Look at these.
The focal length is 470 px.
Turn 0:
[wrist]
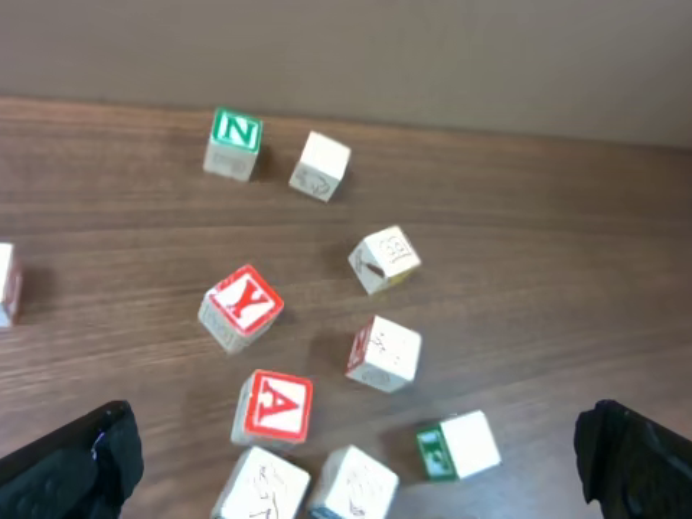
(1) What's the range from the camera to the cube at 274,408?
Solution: Approximately 0.221 metres
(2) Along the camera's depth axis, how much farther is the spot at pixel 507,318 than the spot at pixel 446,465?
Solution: Approximately 0.098 metres
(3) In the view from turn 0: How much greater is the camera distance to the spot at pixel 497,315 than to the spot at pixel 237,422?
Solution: Approximately 0.116 metres
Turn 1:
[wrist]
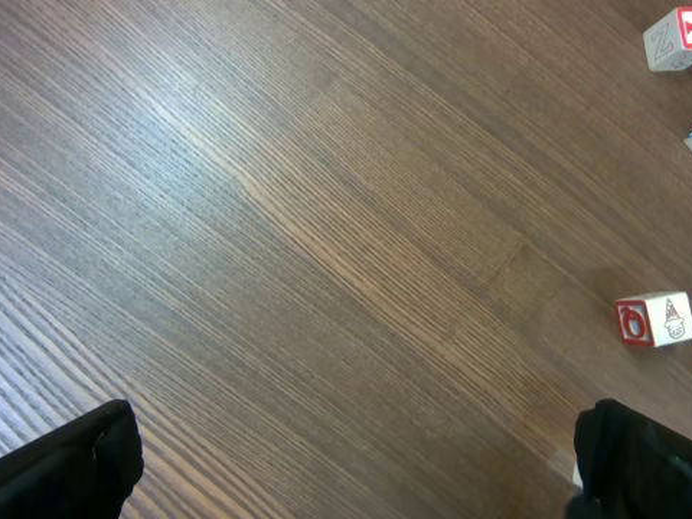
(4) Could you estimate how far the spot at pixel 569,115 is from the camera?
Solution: Approximately 0.318 metres
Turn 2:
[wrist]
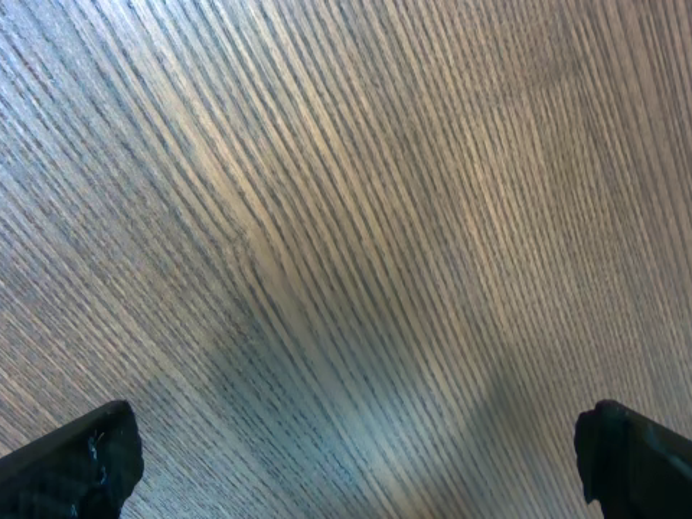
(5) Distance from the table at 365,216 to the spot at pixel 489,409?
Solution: Approximately 0.074 metres
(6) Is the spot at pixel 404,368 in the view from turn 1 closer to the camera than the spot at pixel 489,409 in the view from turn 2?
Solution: Nope
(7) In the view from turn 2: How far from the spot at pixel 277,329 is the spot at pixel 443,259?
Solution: Approximately 0.047 metres
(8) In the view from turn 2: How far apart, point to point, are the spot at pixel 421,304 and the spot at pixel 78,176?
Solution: Approximately 0.086 metres
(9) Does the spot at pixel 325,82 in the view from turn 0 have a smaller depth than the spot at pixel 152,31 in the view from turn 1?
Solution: Nope
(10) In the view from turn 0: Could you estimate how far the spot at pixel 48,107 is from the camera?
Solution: Approximately 0.289 metres
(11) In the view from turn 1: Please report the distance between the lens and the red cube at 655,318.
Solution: Approximately 0.276 metres
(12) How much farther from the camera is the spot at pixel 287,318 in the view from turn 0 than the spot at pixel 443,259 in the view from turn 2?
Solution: 0.157 metres
